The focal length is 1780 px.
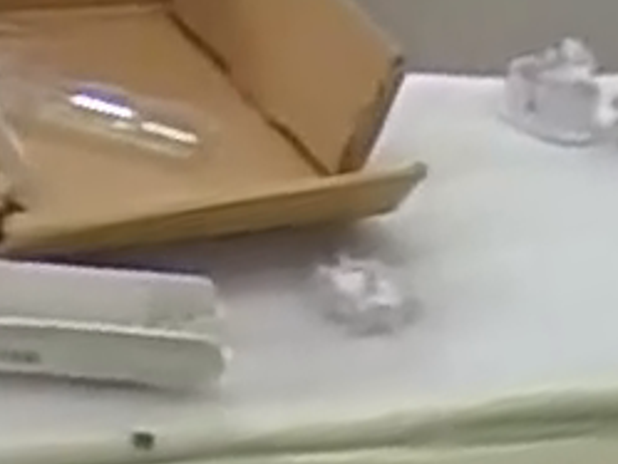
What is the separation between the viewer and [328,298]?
75.7cm

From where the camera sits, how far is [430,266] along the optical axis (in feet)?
2.55

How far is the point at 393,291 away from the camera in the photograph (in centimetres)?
76.1

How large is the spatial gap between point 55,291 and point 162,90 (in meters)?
0.22

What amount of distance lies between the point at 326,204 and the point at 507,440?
135mm

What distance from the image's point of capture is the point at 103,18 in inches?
36.43

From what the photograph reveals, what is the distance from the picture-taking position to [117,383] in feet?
2.23

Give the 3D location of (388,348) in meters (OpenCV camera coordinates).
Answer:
(0.033, 0.049, 0.744)

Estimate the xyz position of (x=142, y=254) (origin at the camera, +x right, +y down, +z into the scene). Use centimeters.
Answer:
(-6.9, 0.9, 74.0)

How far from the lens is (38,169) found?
0.79m

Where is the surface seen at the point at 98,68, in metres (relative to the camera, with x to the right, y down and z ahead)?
(-0.107, -0.083, 0.900)

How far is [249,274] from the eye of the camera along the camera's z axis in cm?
75.6

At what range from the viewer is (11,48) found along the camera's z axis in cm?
88.5

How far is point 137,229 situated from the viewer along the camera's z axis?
2.420 feet

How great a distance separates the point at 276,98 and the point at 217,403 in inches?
10.01
